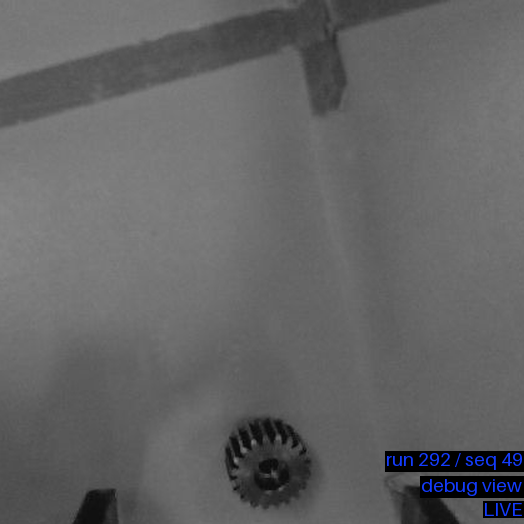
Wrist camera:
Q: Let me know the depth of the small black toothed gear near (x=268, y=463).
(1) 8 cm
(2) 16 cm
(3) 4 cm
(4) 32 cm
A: (2)
